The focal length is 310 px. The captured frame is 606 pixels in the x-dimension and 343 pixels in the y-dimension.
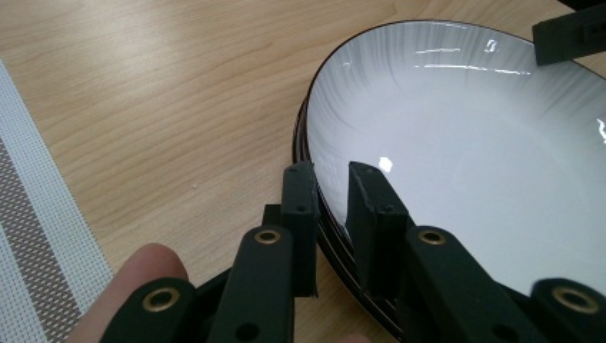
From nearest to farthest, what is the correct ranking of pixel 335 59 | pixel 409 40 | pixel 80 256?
pixel 80 256
pixel 335 59
pixel 409 40

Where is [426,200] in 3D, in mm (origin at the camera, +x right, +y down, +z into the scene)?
(63, 15, 158)

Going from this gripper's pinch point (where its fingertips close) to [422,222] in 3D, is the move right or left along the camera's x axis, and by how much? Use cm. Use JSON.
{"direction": "right", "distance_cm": 4.7}

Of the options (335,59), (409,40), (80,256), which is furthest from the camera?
(409,40)

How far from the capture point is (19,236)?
12.4 cm

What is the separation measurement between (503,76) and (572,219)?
0.290 ft

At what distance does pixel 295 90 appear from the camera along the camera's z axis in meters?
0.20

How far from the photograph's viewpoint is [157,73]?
0.608 feet

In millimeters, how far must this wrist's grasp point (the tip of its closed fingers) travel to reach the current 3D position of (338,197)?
21

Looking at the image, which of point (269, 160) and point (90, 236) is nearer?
point (90, 236)

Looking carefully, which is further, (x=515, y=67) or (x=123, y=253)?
(x=515, y=67)

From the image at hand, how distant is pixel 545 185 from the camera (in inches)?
6.70

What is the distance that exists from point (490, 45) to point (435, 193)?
0.318ft

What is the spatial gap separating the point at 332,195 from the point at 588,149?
0.16 m

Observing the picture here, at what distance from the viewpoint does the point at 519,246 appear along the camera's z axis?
145 millimetres

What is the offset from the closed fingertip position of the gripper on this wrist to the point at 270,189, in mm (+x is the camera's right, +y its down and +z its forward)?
(-26, 1, 42)

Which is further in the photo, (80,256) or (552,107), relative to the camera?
(552,107)

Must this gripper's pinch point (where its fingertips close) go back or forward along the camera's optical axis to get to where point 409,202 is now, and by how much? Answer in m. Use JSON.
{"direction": "forward", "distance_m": 0.041}

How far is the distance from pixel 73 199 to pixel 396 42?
180 mm

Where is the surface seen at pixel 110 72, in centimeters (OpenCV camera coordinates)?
(-11.3, -5.8, 18.0)

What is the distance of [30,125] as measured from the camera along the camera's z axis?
152mm

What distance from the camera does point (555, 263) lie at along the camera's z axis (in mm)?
140

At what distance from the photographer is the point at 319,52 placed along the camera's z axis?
0.22 m

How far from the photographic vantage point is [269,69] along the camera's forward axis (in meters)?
0.20

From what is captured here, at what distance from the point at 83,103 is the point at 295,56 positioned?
0.428 feet

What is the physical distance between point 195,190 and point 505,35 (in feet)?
0.63

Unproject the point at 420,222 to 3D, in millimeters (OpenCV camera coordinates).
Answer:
(56, 24, 147)
